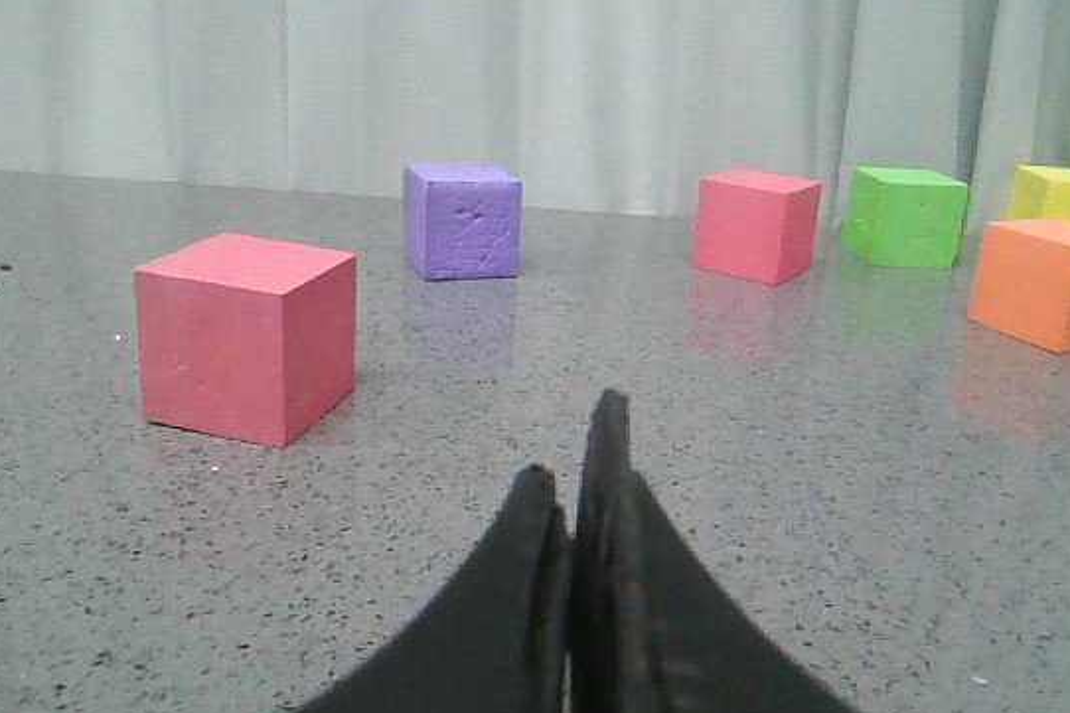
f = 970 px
Operator: Hey, how wide's the pink cube seen at <243, 316>? (in centimeters)
Robot: 8.0cm
Operator: Compute the depth of the pink cube seen at <243, 316> in camera coordinates. (in centimeters)
Robot: 34.9cm
